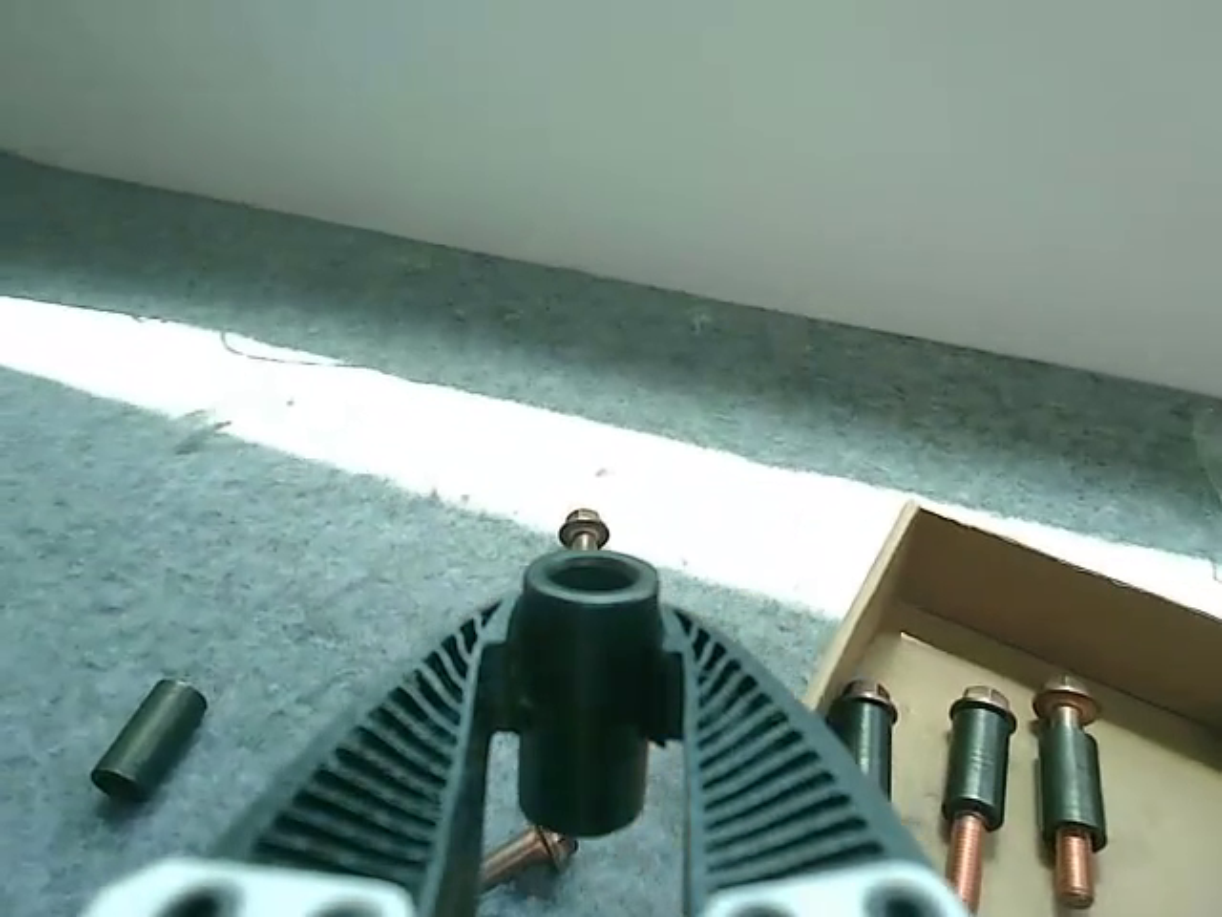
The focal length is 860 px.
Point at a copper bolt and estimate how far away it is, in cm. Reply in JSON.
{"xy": [583, 533], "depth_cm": 34.4}
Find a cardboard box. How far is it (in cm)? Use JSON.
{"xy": [961, 606], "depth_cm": 32.5}
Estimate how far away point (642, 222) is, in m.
0.504
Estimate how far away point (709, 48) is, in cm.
43.5
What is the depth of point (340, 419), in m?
0.412
